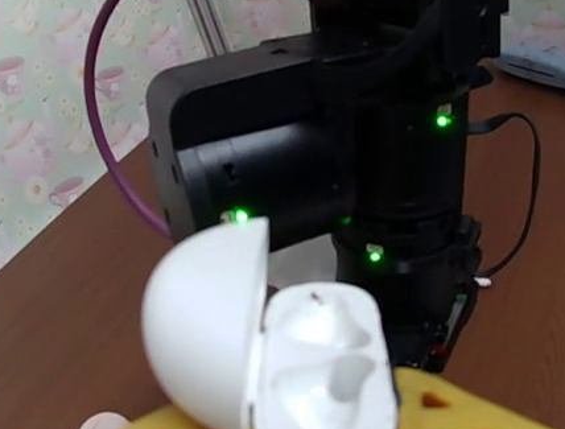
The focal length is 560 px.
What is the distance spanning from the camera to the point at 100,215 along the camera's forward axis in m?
0.70

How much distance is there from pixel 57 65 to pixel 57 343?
447 mm

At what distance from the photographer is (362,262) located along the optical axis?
0.23 meters

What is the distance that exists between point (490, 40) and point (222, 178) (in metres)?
0.10

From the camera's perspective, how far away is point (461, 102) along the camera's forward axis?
0.20m

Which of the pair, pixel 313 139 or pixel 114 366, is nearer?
pixel 313 139

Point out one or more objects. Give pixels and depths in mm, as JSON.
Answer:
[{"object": "grey-blue pouch", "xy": [551, 65], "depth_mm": 559}, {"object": "white charging case", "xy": [326, 411], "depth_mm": 70}]

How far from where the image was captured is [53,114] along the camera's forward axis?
766 mm

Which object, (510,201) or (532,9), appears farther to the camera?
(532,9)

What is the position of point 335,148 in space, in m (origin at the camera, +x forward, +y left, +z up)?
(0.183, -0.018, 0.022)

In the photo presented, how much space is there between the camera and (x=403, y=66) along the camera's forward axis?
175mm

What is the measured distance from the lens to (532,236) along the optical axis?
1.361 ft

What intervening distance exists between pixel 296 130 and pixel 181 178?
0.04 m

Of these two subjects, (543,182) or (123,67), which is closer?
(543,182)

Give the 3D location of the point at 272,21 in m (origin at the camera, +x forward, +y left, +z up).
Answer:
(0.944, 0.019, 0.338)

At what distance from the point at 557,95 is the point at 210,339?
1.972 feet

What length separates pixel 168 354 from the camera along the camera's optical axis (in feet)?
0.24

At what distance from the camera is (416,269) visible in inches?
8.85
